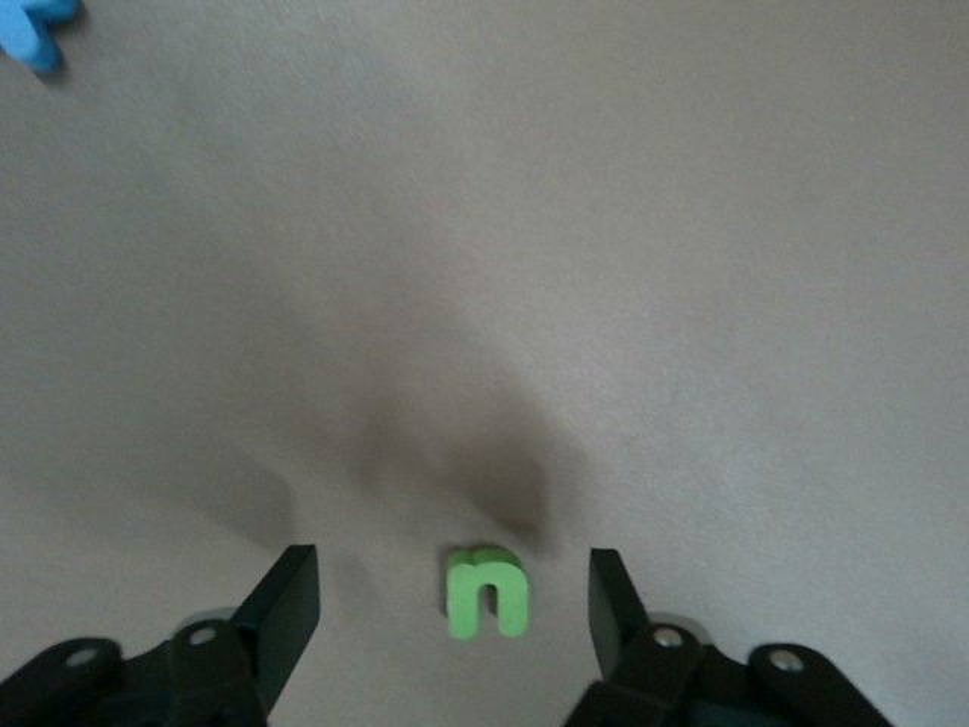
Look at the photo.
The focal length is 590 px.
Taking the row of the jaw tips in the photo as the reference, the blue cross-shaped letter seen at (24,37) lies above it.
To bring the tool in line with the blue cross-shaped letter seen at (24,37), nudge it left.
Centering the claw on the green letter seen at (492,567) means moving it 0.011 m right and 0.007 m up.
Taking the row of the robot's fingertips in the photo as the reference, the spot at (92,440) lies above it.
